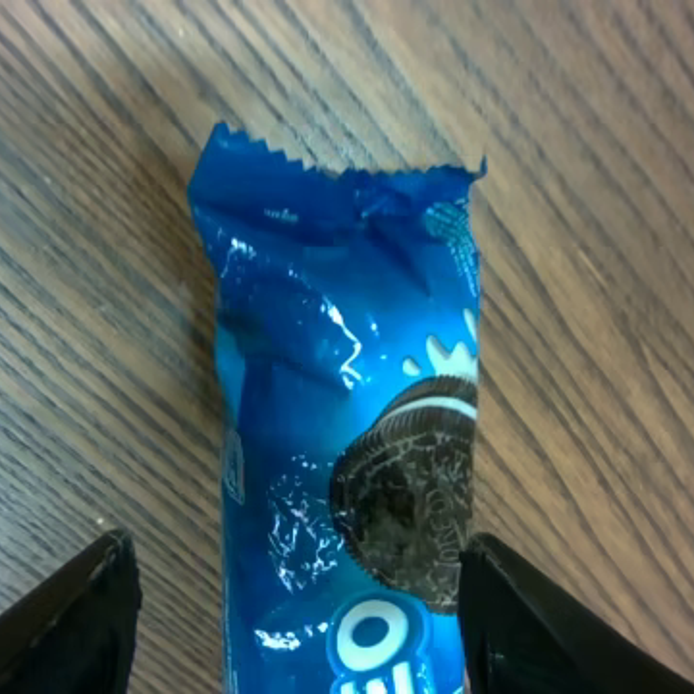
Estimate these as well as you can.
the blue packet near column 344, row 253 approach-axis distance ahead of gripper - 1 inch.
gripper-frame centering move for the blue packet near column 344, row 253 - It's 0.007 m to the right and 0.043 m up in the gripper's frame.
